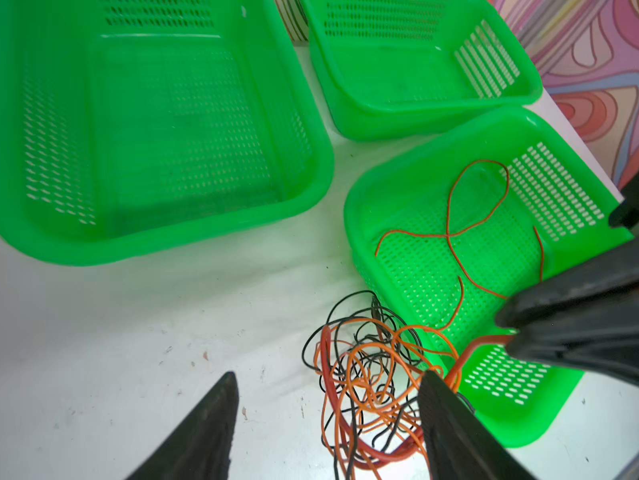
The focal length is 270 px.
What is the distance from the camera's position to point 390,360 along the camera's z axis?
301mm

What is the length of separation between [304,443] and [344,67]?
0.510 meters

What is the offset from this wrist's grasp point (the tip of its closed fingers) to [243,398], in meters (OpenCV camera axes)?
(-0.077, 0.095, 0.173)

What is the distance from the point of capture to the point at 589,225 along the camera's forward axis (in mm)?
372

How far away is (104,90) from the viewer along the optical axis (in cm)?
34.2

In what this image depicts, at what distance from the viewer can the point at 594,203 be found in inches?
14.26

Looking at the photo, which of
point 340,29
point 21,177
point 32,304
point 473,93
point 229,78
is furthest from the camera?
point 473,93

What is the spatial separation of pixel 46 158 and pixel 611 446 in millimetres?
690

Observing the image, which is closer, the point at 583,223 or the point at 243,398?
the point at 243,398

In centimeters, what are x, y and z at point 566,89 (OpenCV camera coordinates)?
(59.6, -33.9, 61.8)

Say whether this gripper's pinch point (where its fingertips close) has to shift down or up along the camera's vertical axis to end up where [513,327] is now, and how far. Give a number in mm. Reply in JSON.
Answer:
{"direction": "up", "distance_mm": 26}

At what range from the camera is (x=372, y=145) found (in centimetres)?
41.9

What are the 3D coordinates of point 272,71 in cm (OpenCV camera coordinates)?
(-5.8, -19.9, 33.6)

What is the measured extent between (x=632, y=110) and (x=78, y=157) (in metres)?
0.942

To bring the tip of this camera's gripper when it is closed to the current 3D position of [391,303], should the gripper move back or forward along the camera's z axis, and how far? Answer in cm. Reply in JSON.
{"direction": "forward", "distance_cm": 13.7}

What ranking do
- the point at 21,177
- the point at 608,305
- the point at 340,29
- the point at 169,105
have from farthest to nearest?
the point at 340,29
the point at 169,105
the point at 21,177
the point at 608,305

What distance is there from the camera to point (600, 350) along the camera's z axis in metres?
0.070

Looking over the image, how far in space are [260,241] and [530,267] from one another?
15.86 inches

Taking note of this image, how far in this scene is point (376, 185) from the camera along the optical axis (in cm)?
28.2

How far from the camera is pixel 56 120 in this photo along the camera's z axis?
0.878ft

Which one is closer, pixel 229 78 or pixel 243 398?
pixel 243 398

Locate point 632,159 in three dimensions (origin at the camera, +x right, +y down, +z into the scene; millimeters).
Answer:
(666, -161, 542)

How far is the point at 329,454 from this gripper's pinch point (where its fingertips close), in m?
0.228

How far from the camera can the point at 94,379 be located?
249 mm

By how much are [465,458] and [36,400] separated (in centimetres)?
33.3

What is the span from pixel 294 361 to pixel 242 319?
0.228 feet

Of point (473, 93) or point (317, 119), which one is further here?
point (473, 93)
